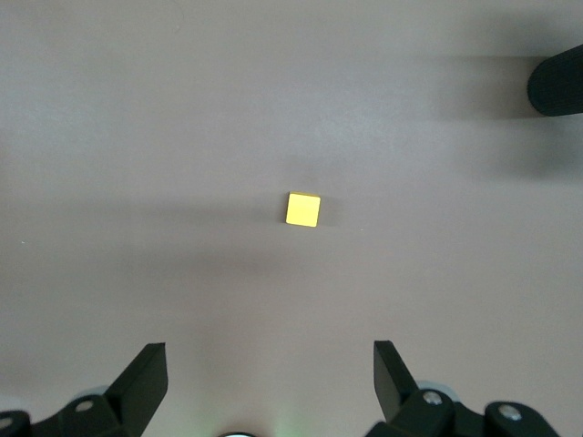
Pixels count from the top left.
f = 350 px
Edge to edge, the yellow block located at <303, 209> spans 5.5 cm.
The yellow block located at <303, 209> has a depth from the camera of 57.3 cm.
